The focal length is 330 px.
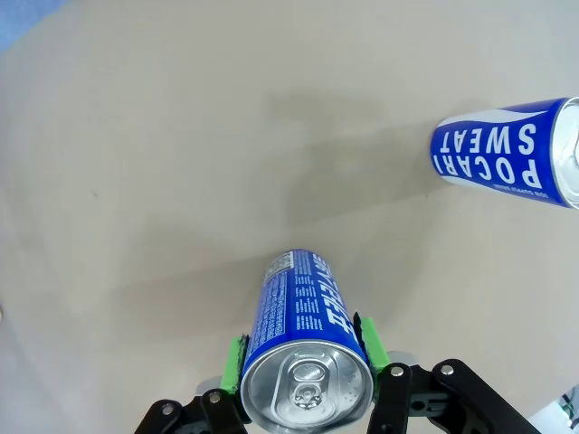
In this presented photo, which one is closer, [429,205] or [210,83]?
[210,83]

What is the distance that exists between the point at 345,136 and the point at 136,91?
15.5 centimetres

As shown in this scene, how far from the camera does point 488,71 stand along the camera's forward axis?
0.211 metres

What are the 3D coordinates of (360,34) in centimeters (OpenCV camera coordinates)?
(5.0, -13.4, 20.5)

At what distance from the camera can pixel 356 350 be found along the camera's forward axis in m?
0.102

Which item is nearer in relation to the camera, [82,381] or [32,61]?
[32,61]

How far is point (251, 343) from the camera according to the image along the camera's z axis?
0.114m

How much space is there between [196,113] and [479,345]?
31.7cm

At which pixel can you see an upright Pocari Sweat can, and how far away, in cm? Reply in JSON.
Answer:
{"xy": [304, 316], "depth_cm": 11.5}

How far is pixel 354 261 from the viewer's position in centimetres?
24.0

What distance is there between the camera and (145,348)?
0.822ft

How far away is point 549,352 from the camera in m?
0.273

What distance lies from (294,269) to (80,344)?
23.2 centimetres

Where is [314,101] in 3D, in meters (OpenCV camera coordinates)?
(0.017, -0.083, 0.215)

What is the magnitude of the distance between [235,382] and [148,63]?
215 mm

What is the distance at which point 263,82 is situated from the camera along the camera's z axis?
0.211m

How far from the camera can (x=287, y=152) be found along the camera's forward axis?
0.727ft
